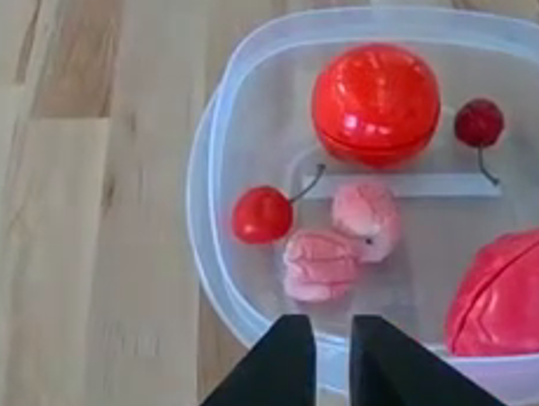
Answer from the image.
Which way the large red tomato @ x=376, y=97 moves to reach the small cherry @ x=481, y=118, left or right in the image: right.
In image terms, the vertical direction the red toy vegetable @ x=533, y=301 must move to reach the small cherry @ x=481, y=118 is up.
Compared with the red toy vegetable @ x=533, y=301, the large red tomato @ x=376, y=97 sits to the left in the photo.
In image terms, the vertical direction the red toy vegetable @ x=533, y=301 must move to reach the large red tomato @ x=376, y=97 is up.
